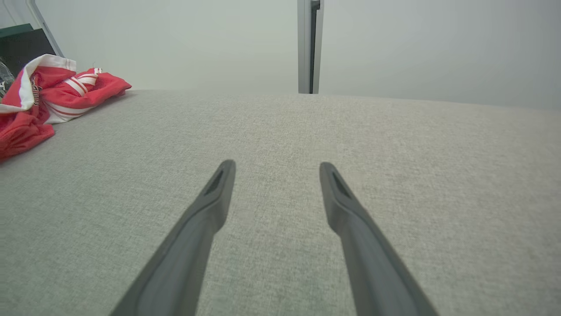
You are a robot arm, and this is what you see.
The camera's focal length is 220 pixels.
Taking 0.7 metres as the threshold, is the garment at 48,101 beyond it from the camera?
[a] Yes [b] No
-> [b]
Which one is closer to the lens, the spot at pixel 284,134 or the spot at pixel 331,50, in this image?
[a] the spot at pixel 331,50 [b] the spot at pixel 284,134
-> [b]
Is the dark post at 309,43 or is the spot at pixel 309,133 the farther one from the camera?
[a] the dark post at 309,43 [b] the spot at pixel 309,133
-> [a]
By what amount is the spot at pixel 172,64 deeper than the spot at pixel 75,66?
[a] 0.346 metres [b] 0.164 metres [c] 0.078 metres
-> [a]
